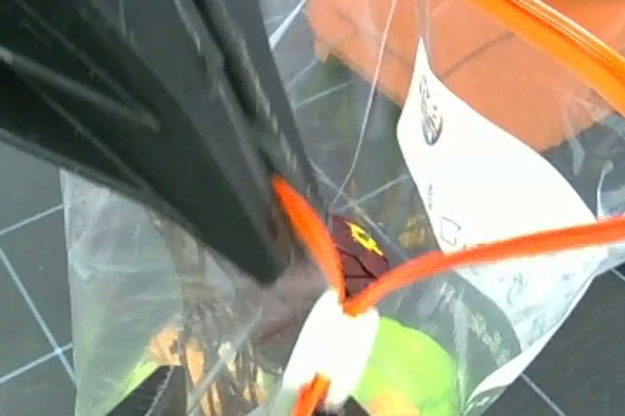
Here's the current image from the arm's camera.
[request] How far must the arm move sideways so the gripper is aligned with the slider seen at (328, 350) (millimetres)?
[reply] Right 16 millimetres.
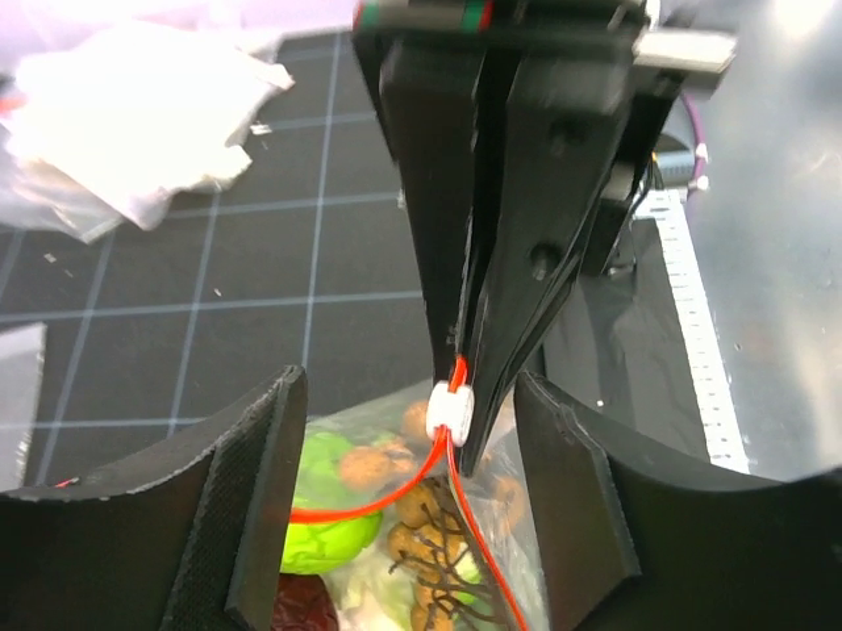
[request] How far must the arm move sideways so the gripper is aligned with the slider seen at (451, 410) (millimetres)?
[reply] Right 11 millimetres.
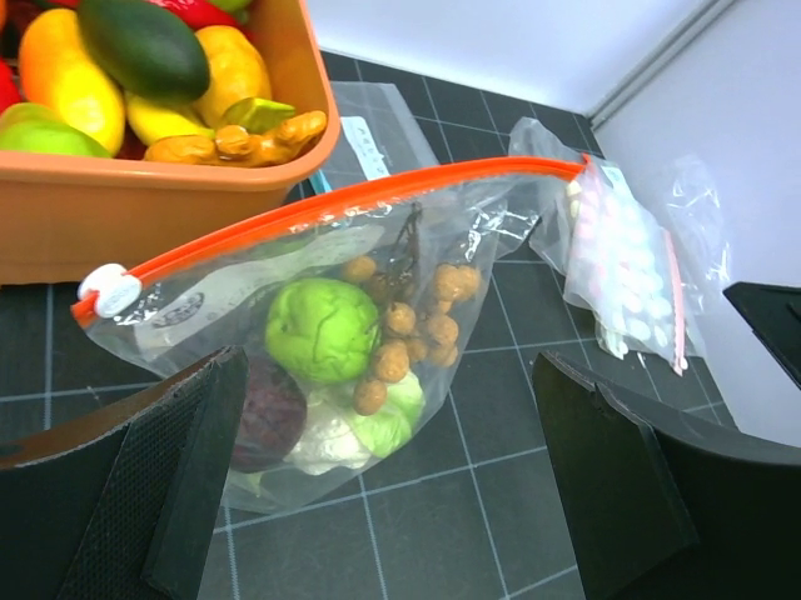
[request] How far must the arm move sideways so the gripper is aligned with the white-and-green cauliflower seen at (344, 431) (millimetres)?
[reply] Left 32 millimetres.
